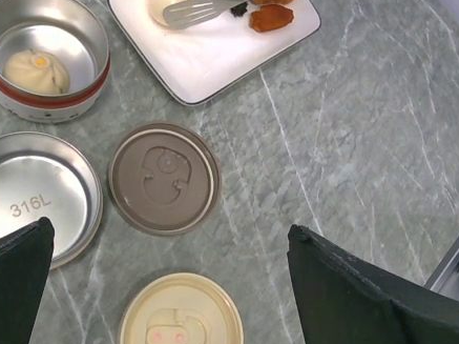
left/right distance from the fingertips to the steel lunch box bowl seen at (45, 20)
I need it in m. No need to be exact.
Left 0.13 metres.
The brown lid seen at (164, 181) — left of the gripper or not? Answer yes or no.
Yes.
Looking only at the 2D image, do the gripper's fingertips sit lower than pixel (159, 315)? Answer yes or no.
No.
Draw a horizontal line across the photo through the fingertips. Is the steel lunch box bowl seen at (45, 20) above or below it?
Above.
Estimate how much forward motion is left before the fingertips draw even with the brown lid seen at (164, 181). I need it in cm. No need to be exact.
Approx. 19 centimetres.
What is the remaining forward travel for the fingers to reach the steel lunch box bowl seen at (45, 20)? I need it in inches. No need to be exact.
Approx. 12 inches.
